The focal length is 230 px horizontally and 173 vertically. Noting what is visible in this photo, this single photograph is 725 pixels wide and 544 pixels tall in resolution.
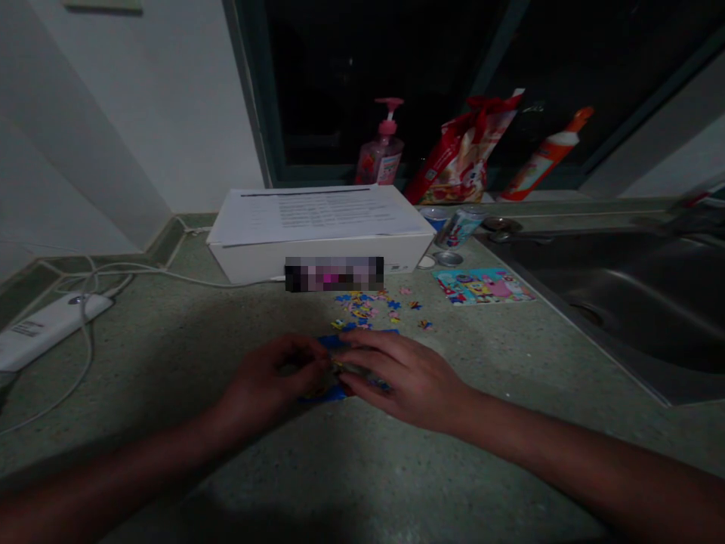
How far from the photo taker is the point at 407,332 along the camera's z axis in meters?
0.367

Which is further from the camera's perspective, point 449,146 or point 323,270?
point 449,146

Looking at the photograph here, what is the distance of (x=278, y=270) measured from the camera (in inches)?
15.21

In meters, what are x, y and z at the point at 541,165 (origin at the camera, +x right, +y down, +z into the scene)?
(0.400, -0.320, 0.598)

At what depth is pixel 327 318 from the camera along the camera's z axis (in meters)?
0.365

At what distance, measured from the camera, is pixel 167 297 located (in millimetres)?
358

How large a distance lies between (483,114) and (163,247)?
702 millimetres

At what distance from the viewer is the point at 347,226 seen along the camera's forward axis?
0.371 m

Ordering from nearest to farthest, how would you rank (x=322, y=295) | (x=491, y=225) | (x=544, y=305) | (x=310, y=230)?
(x=310, y=230)
(x=322, y=295)
(x=544, y=305)
(x=491, y=225)

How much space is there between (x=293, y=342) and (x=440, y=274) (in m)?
0.340

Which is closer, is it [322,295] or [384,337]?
[384,337]

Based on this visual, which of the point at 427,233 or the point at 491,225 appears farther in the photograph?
the point at 491,225

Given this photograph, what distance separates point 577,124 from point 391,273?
554 mm

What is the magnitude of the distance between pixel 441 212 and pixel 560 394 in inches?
15.01

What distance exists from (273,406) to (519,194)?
80.3cm

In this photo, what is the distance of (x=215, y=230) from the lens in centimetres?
32.2

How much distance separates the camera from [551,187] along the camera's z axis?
808 mm

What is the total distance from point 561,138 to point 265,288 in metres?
0.731

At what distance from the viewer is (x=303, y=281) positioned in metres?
0.390

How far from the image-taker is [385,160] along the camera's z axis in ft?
1.637

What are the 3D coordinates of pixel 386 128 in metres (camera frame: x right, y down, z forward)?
(0.044, -0.368, 0.465)

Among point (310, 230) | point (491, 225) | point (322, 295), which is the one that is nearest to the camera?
point (310, 230)

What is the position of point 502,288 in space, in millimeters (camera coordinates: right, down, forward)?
(250, 38, 471)
